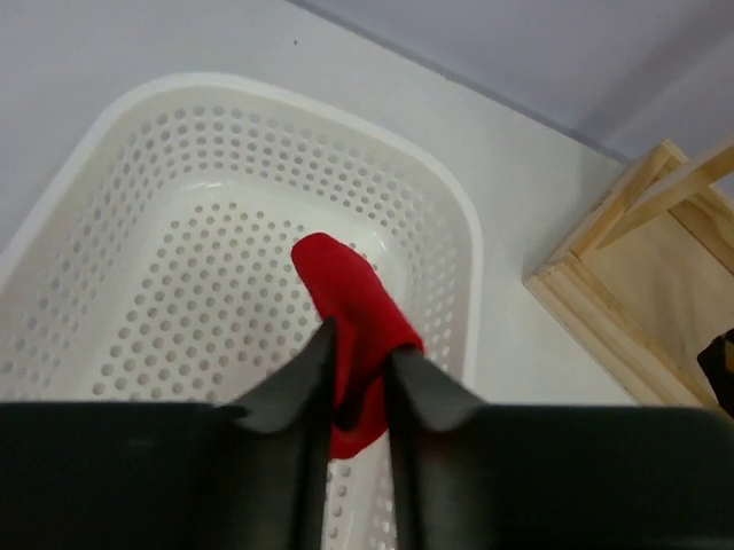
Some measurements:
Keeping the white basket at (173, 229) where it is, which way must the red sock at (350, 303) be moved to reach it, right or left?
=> Left.
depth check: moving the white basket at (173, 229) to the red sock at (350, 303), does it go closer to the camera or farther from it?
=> Closer.
